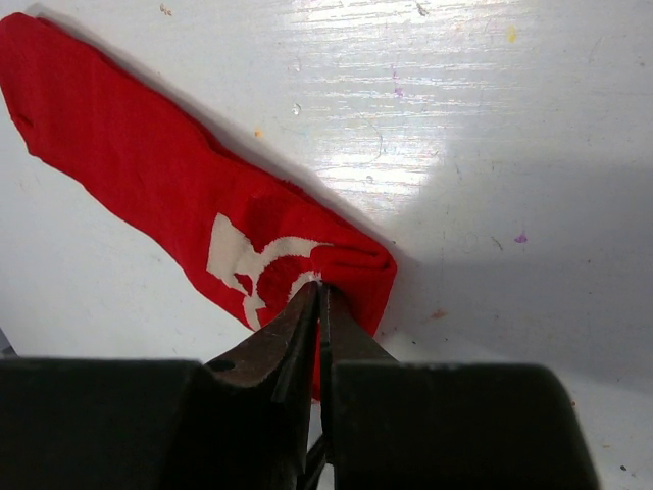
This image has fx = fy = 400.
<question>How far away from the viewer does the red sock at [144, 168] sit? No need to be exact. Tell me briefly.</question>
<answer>I'd estimate 18 centimetres.</answer>
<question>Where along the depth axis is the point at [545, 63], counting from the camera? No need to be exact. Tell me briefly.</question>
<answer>9 centimetres, roughly.</answer>
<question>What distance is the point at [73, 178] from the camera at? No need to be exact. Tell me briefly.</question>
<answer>Maybe 22 centimetres.</answer>
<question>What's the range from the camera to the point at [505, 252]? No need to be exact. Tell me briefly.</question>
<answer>12 centimetres, roughly.</answer>
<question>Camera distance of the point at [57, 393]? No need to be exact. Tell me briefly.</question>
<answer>It's 3 centimetres away.</answer>
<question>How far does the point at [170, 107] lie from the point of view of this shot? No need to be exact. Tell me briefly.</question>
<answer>The depth is 16 centimetres.</answer>
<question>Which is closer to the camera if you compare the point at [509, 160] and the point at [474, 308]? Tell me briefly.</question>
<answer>The point at [509, 160].</answer>
